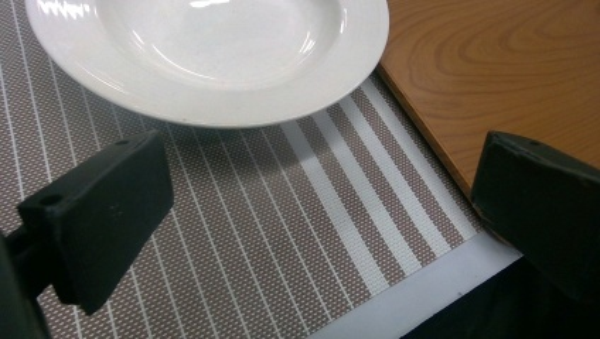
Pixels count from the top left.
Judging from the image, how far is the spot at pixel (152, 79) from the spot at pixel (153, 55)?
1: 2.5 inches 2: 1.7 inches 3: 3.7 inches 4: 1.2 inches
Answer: 2: 1.7 inches
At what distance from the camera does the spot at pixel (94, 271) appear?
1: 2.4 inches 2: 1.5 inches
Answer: 1: 2.4 inches
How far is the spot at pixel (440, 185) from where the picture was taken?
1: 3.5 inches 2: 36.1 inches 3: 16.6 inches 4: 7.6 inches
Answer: 4: 7.6 inches
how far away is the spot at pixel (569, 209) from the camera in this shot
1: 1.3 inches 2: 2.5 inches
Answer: 2: 2.5 inches
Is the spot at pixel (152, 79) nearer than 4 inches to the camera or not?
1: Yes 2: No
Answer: 2: No
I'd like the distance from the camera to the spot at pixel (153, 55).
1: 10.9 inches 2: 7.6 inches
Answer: 2: 7.6 inches
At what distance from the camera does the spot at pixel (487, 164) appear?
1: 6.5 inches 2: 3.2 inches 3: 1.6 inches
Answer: 2: 3.2 inches
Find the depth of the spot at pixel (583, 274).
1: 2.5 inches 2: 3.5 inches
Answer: 1: 2.5 inches
